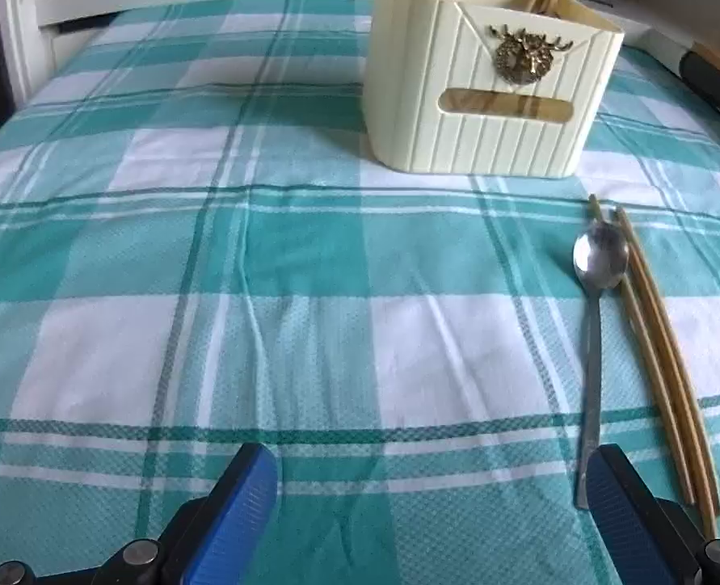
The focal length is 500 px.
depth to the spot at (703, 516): 7 inches
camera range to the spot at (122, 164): 13 inches
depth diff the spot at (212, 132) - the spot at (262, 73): -3 inches
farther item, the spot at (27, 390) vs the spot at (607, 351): The spot at (607, 351)
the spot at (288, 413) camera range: 8 inches
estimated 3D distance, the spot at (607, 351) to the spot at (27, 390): 12 inches
